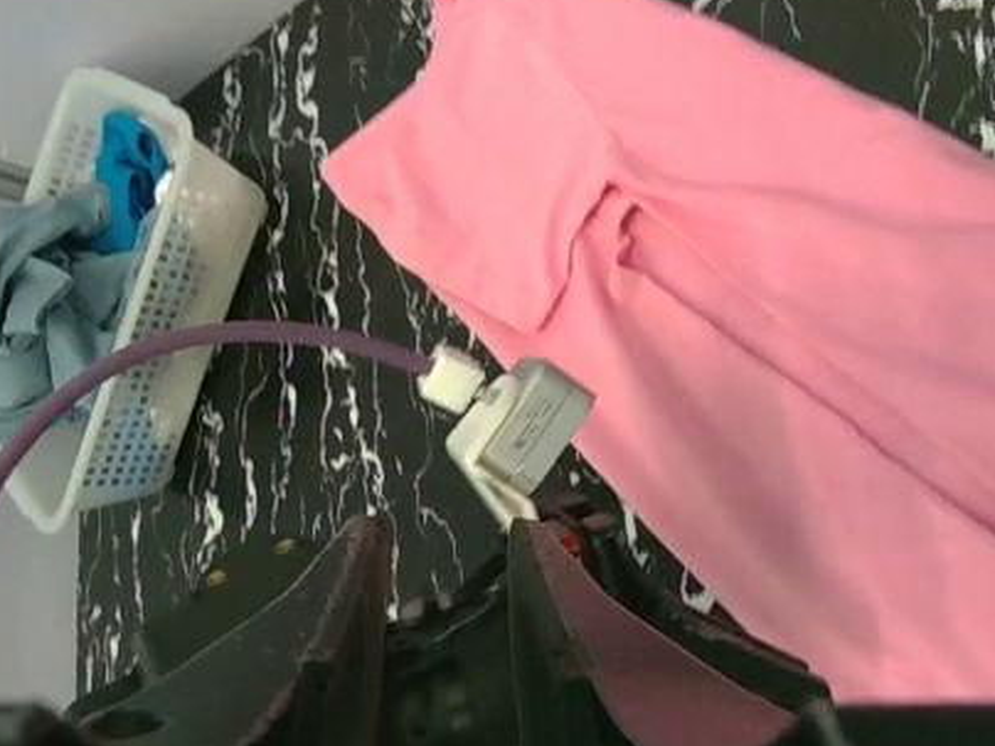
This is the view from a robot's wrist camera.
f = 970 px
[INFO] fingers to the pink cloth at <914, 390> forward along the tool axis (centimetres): 18.9
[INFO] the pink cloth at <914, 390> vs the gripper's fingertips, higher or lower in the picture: higher
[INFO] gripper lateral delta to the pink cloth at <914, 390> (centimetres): 20.0 to the right
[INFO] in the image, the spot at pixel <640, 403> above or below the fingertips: above
